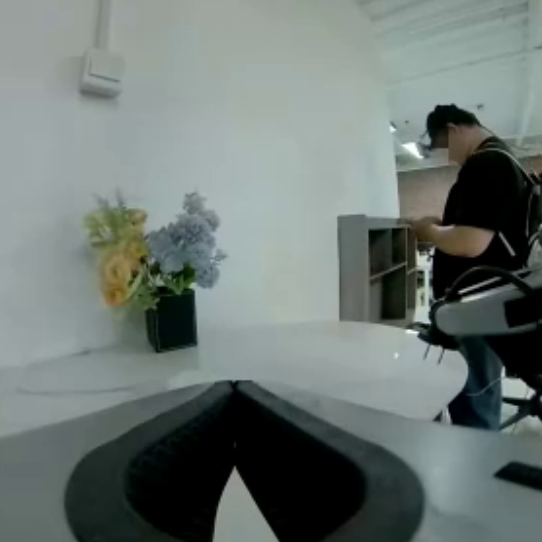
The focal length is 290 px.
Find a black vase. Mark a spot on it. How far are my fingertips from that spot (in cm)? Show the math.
Where the fingertips would meet: at (249, 372), depth ≈ 11.0 cm
Black vase: at (172, 324), depth ≈ 57.1 cm
Forward = object depth - fingertip depth = 57.1 - 11.0 = 46.1 cm
Right of the fingertips ≈ -12.2 cm
Down from the fingertips ≈ 12.2 cm
Distance = √(forward² + right² + down²) = √(46.1² + (-12.2)² + 12.2²) = 49.2 cm
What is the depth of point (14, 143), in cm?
46.7
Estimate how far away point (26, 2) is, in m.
0.451
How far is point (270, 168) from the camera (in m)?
0.959
